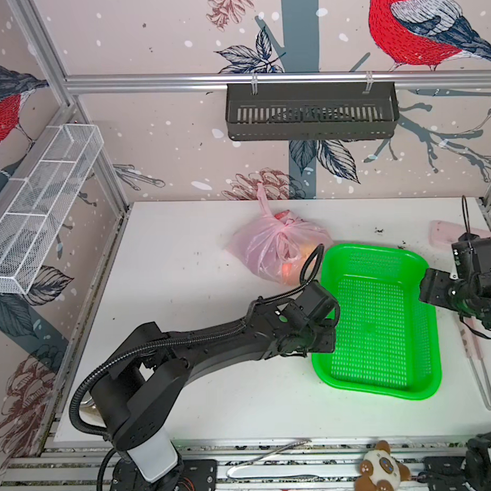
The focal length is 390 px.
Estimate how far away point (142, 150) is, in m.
1.142
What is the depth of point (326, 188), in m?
1.270
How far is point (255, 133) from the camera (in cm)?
94.1
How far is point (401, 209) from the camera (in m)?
1.278
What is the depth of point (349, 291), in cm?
103.2
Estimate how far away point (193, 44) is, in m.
0.928
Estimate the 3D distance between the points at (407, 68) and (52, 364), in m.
1.130
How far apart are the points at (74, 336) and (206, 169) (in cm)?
59.4
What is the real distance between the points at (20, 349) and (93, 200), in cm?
47.3
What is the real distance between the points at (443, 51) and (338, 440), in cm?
92.7
